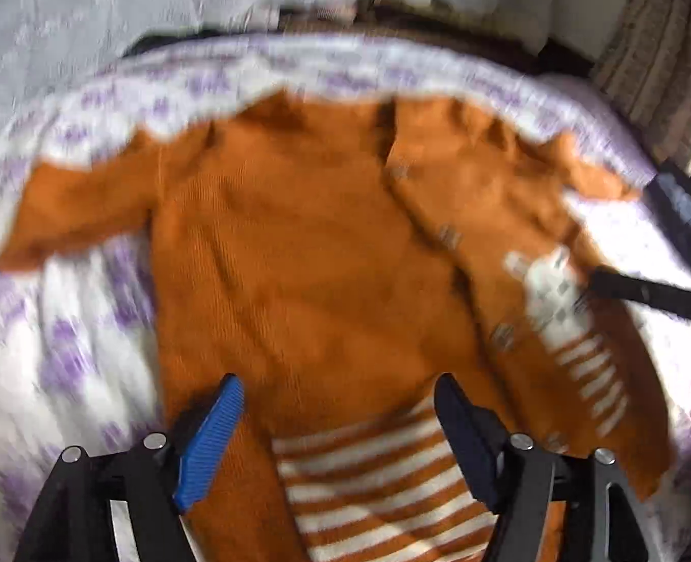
Judging by eye, the orange knitted cardigan located at (322, 270) is 0.152 metres from the camera.
The camera is separated from pixel (489, 296) by 0.149 metres.
The photo places pixel (196, 180) at a depth of 0.162 metres.
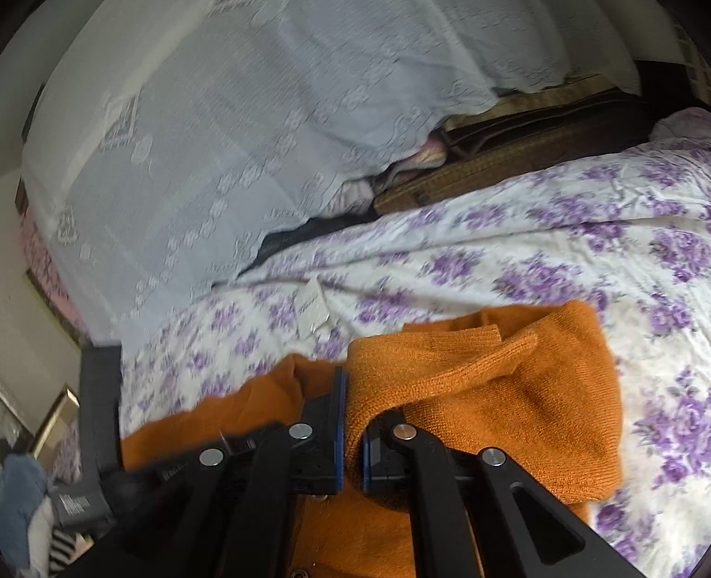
Judging by eye, pixel (369, 310) is 0.294 metres from the camera.
The camera is separated from pixel (303, 544) by 0.120 metres.
The photo places pixel (171, 509) at a depth of 0.044 metres.
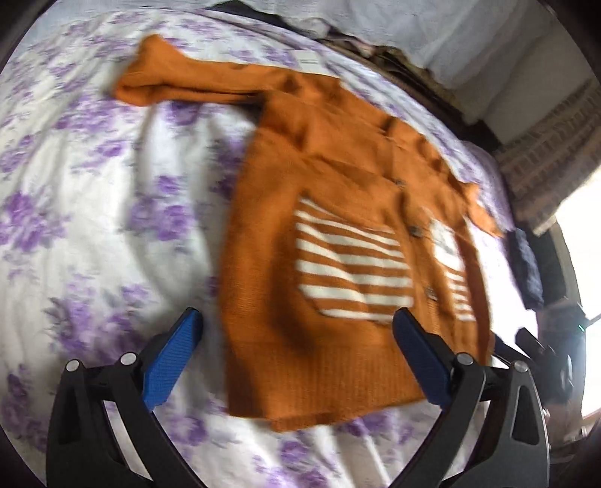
Judging by eye, the orange knit cardigan located at (319, 210) is 0.154 metres from the camera.
The camera is separated from pixel (250, 267) by 0.118 metres.
The photo places pixel (441, 326) at a depth of 0.157 metres.
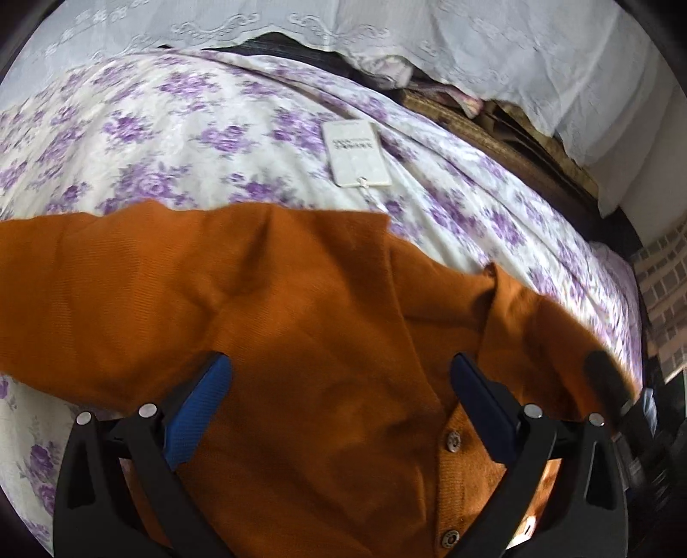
Judging by eye, the buttons located at (452, 441) are 0.113 metres from the camera.
The camera is separated from the orange cardigan located at (300, 343) by 0.117 metres.
The photo places the bed located at (150, 142) at a depth of 0.153 metres.
